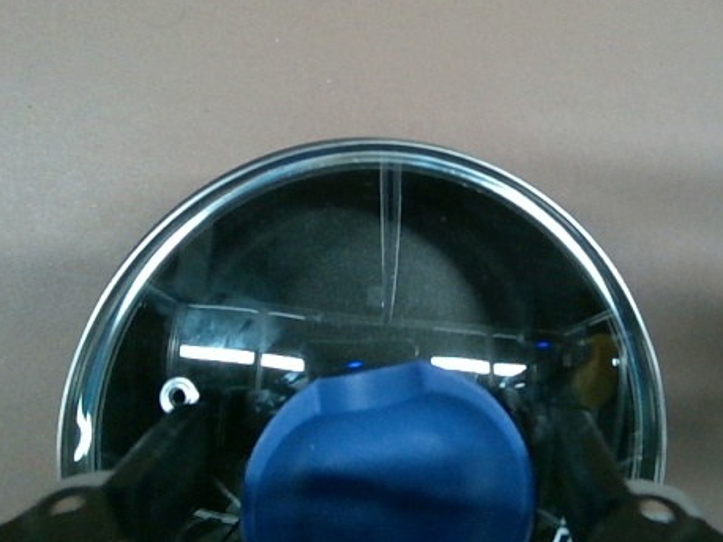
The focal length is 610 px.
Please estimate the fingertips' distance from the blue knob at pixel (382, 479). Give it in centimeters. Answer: 4.1
